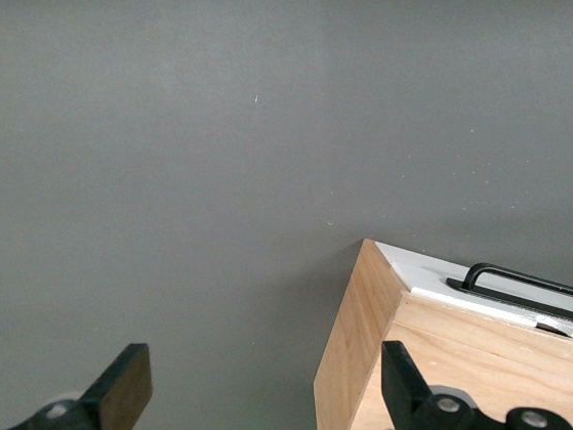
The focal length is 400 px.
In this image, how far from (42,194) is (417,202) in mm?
550

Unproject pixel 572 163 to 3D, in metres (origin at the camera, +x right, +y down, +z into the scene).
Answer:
(0.413, -0.075, 0.563)

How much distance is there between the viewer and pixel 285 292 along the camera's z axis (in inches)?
24.05

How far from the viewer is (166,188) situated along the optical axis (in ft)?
1.90

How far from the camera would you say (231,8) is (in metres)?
0.53

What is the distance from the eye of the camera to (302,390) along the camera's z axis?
64.7cm

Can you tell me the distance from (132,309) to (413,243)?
1.458 feet

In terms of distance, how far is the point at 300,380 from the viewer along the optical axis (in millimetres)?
643

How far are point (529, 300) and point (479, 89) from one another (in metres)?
0.29

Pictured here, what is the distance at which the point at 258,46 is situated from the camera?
1.761 feet

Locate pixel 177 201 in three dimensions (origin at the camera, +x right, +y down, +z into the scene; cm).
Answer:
(-15.9, -2.0, 58.3)

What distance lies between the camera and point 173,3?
0.53m

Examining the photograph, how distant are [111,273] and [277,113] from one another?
34.9 centimetres

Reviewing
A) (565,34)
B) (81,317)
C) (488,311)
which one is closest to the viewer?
(488,311)

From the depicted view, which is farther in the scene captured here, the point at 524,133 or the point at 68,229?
the point at 68,229

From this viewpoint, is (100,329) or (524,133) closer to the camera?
(524,133)

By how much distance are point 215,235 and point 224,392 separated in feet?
0.88

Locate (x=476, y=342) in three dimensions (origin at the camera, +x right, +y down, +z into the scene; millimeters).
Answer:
(189, 127, 390)

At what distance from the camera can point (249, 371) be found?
641mm

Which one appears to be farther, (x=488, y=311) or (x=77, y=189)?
(x=77, y=189)

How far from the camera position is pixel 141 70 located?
1.788 feet

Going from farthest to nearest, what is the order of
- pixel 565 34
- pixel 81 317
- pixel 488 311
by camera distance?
1. pixel 81 317
2. pixel 565 34
3. pixel 488 311

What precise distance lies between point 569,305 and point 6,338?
808 mm
